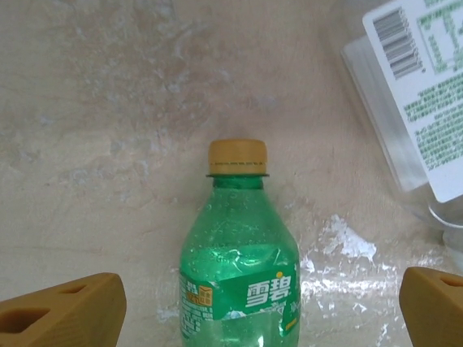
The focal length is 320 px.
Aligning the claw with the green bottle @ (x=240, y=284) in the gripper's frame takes 8 mm left and 34 mm down.
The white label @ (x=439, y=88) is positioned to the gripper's right.
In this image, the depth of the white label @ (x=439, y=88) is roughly 139 mm.
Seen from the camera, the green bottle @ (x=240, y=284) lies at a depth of 137 mm.
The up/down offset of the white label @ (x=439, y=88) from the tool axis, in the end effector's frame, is 42 mm up.
